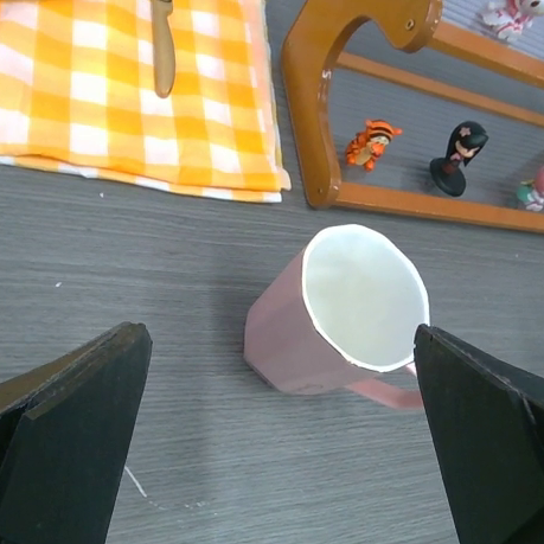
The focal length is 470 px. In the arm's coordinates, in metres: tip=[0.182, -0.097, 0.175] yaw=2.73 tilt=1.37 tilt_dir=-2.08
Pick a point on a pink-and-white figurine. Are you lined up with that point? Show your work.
Pink-and-white figurine: at (507, 17)
Spot straight below the gripper: (164, 420)
Gap right in the picture ≈ 0.173 m
Gap up in the picture ≈ 0.266 m
Picture right, in the arm's axes = (cos(yaw), sin(yaw)) = (cos(2.73), sin(2.73)) = (-0.916, 0.400)
Picture up, in the arm's axes = (-sin(yaw), cos(yaw)) = (-0.400, -0.916)
Move = gap right × picture right + gap up × picture up = 0.173 × (-0.916, 0.400) + 0.266 × (-0.400, -0.916) = (-0.265, -0.174) m
Target = tip + move = (0.182, -0.097) + (-0.265, -0.174) = (-0.083, -0.271) m
Distance to move = √((-0.265)² + (-0.174)²) = 0.317 m
Lined up (within 0.02 m)? 0.317 ≥ 0.02, so no
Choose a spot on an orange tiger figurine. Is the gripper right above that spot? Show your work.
Orange tiger figurine: at (370, 141)
Spot straight below the gripper: (164, 420)
Gap right in the picture ≈ 0.130 m
Gap up in the picture ≈ 0.226 m
Picture right, in the arm's axes = (cos(yaw), sin(yaw)) = (cos(2.73), sin(2.73)) = (-0.916, 0.400)
Picture up, in the arm's axes = (-sin(yaw), cos(yaw)) = (-0.400, -0.916)
Move = gap right × picture right + gap up × picture up = 0.130 × (-0.916, 0.400) + 0.226 × (-0.400, -0.916) = (-0.209, -0.155) m
Target = tip + move = (0.182, -0.097) + (-0.209, -0.155) = (-0.027, -0.252) m
Distance to move = √((-0.209)² + (-0.155)²) = 0.260 m
Lined up (within 0.02 m)? 0.260 ≥ 0.02, so no
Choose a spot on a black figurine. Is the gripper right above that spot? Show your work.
Black figurine: at (468, 140)
Spot straight below the gripper: (164, 420)
Gap right in the picture ≈ 0.238 m
Gap up in the picture ≈ 0.263 m
Picture right, in the arm's axes = (cos(yaw), sin(yaw)) = (cos(2.73), sin(2.73)) = (-0.916, 0.400)
Picture up, in the arm's axes = (-sin(yaw), cos(yaw)) = (-0.400, -0.916)
Move = gap right × picture right + gap up × picture up = 0.238 × (-0.916, 0.400) + 0.263 × (-0.400, -0.916) = (-0.323, -0.146) m
Target = tip + move = (0.182, -0.097) + (-0.323, -0.146) = (-0.141, -0.243) m
Distance to move = √((-0.323)² + (-0.146)²) = 0.354 m
Lined up (within 0.02 m)? 0.354 ≥ 0.02, so no
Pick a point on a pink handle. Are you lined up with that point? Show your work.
Pink handle: at (400, 398)
Spot straight below the gripper: (164, 420)
Gap right in the picture ≈ 0.125 m
Gap up in the picture ≈ 0.011 m
Picture right, in the arm's axes = (cos(yaw), sin(yaw)) = (cos(2.73), sin(2.73)) = (-0.916, 0.400)
Picture up, in the arm's axes = (-sin(yaw), cos(yaw)) = (-0.400, -0.916)
Move = gap right × picture right + gap up × picture up = 0.125 × (-0.916, 0.400) + 0.011 × (-0.400, -0.916) = (-0.119, 0.040) m
Target = tip + move = (0.182, -0.097) + (-0.119, 0.040) = (0.063, -0.057) m
Distance to move = √((-0.119)² + 0.040²) = 0.126 m
Lined up (within 0.02 m)? 0.126 ≥ 0.02, so no
